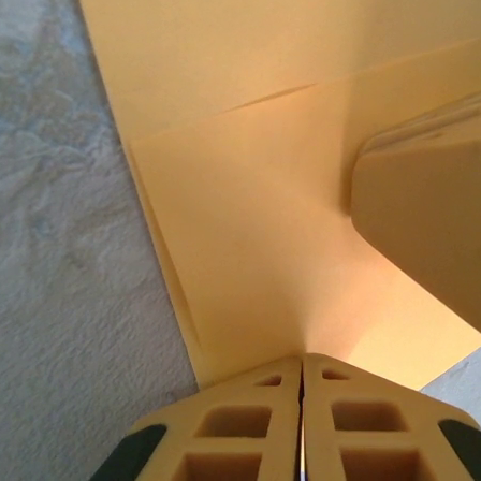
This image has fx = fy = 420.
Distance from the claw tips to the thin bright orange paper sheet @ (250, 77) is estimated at 0.064 metres.
